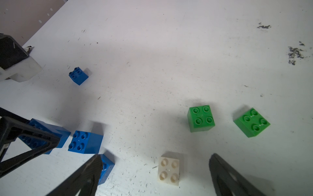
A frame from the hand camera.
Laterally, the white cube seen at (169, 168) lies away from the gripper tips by two centimetres to the right.
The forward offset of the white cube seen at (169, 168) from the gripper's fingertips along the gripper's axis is four centimetres.
